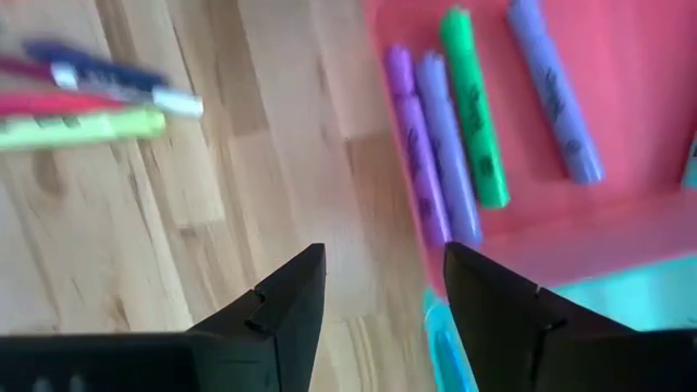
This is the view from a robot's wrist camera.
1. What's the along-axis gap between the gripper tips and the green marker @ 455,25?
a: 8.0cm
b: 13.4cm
b
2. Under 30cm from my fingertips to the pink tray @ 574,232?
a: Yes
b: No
a
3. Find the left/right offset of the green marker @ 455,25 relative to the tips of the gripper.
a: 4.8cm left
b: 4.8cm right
b
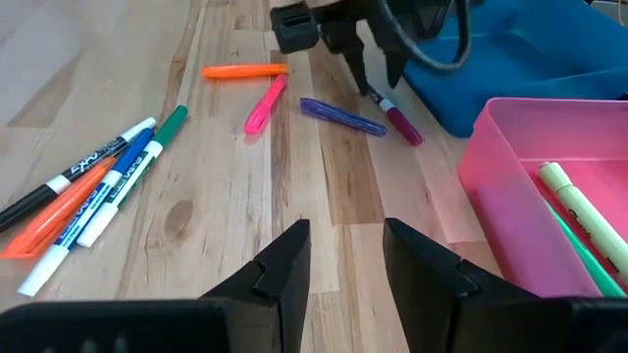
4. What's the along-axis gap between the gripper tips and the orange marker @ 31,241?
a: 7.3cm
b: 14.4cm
a
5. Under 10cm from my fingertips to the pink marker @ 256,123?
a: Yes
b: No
b
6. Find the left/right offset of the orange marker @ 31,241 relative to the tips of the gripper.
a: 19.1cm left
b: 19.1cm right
a
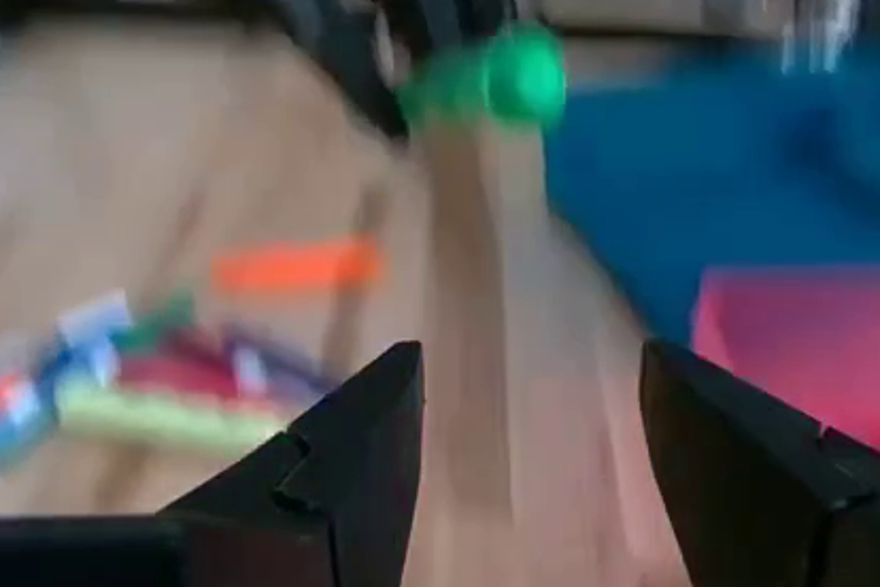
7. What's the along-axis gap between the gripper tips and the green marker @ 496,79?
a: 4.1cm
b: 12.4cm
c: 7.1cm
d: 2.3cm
a
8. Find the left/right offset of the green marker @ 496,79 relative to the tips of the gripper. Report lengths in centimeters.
0.7cm left.
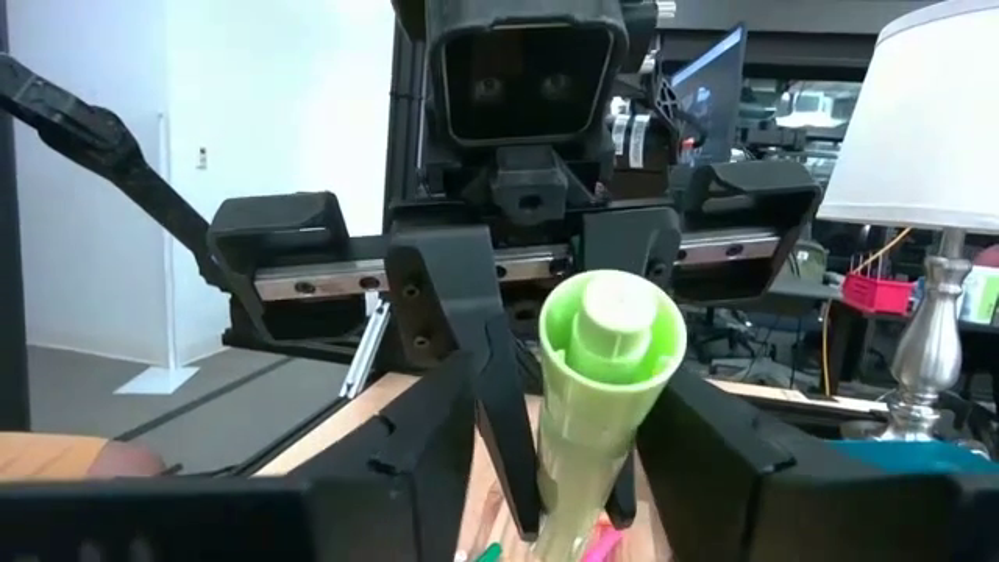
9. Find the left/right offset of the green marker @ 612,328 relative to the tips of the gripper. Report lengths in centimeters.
0.3cm right.
